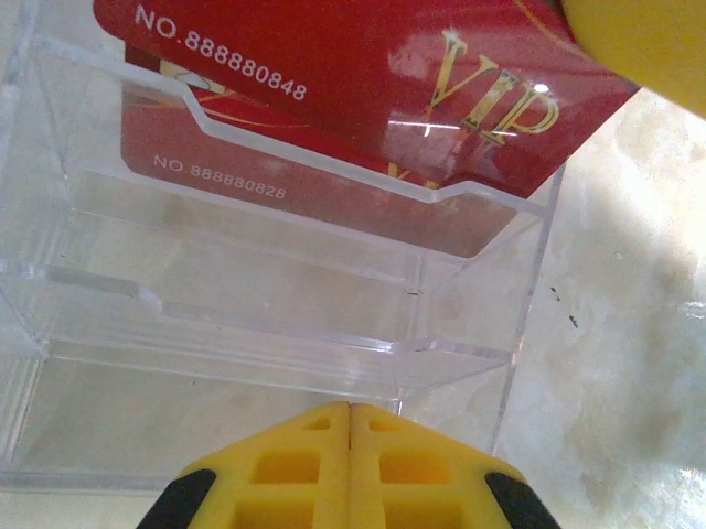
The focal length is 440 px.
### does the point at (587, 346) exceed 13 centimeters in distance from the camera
yes

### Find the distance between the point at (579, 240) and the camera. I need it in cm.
around 17.9 centimeters

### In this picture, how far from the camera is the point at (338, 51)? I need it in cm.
around 6.9 centimeters

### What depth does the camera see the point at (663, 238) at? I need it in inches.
around 7.8 inches

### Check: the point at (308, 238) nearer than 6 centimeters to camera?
no

